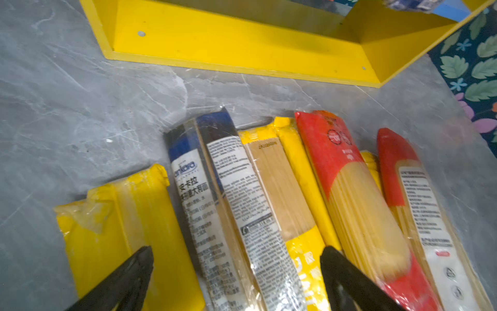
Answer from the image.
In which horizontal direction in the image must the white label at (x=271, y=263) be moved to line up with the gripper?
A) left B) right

A)

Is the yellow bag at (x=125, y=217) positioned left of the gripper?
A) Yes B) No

A)

